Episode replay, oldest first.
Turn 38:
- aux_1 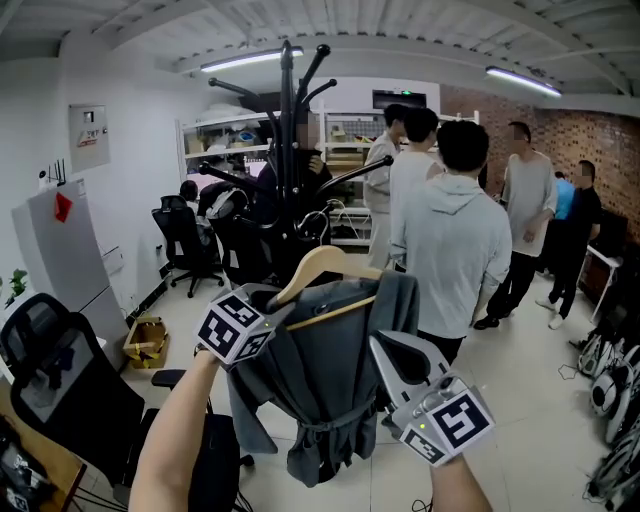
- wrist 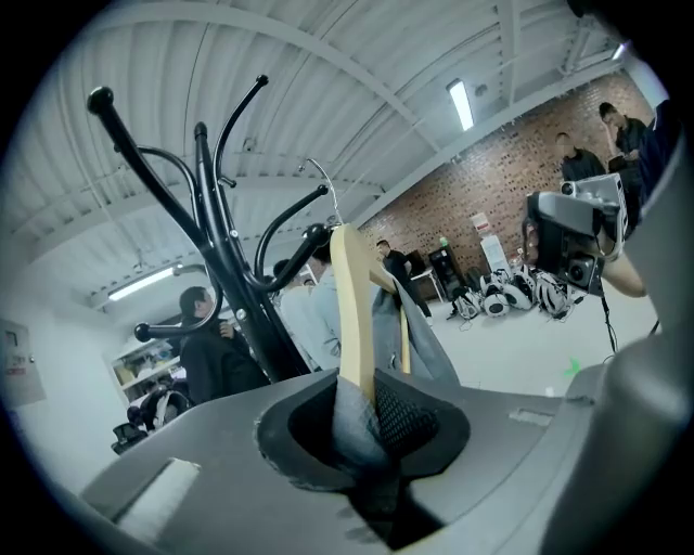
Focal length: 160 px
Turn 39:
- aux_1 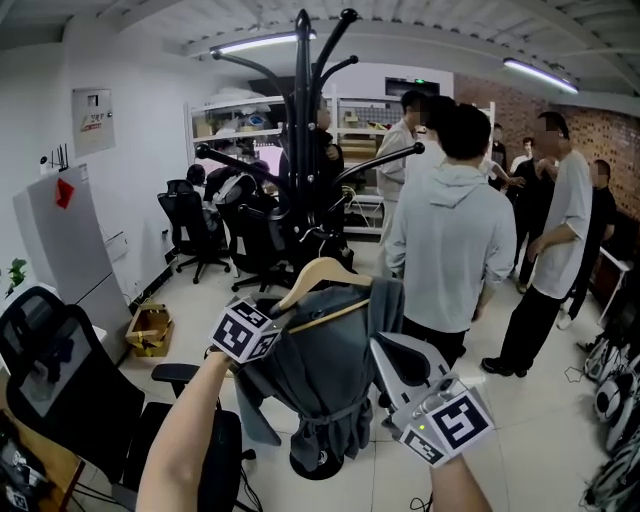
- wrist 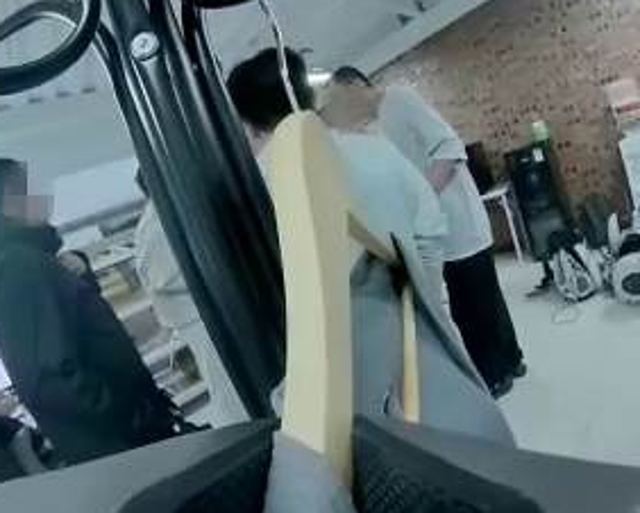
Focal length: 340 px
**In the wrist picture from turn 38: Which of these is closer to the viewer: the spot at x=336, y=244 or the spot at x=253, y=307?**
the spot at x=336, y=244

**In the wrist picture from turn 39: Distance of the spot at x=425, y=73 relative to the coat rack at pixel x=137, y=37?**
12.0 feet

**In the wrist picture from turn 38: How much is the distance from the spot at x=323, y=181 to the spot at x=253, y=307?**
8.3 feet

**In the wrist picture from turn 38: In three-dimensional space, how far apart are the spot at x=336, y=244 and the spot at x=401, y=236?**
11.6 feet

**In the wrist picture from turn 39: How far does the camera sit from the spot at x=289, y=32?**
8.9 feet

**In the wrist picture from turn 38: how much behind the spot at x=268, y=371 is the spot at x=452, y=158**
6.6 feet

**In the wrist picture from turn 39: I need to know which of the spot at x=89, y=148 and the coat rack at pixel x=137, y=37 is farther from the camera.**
the spot at x=89, y=148

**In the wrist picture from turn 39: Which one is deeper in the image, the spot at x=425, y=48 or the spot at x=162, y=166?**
the spot at x=425, y=48

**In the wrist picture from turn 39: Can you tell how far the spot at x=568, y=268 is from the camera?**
6.3 feet

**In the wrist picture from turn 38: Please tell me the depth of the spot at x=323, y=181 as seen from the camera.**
7.2 feet

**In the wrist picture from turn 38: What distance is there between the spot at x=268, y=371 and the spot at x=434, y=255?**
10.3 feet

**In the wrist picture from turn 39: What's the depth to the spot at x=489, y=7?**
8.0 feet

